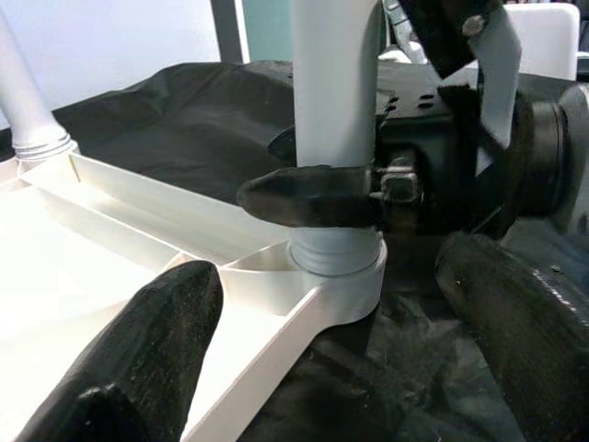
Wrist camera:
Tell me if point [533, 194] is farther away than point [279, 366]. Return JSON. -> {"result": false}
Please estimate how far point [40, 265] lies from point [279, 366]. Give it in centimetres. Return JSON. -> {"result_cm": 17.9}
How much larger is the depth of point [135, 181] than that of point [258, 363], in centimetres? Return JSON. -> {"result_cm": 12.6}
In this picture, how far from the camera is point [356, 162], in centimetres? Return JSON. -> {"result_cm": 15.4}
If I'm looking through this camera, how far away is point [40, 265], in centimetres? Return JSON. -> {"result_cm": 23.9}
